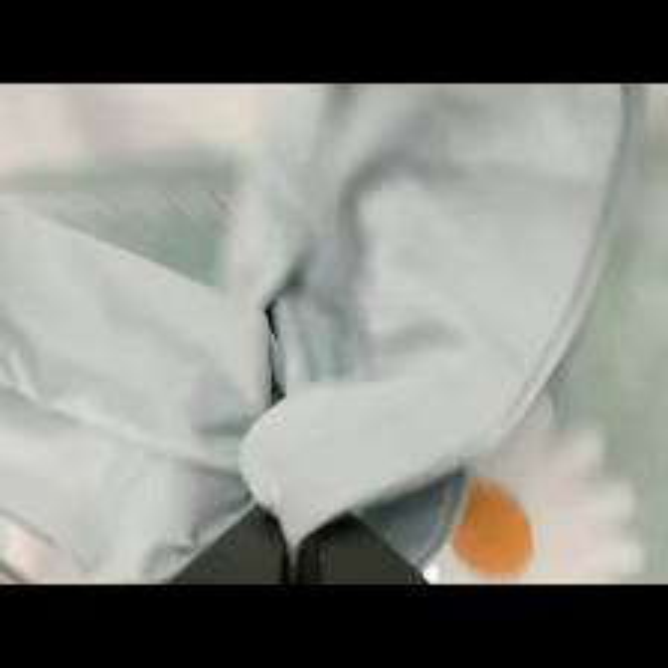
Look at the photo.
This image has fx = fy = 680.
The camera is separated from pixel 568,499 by 27.9 centimetres.
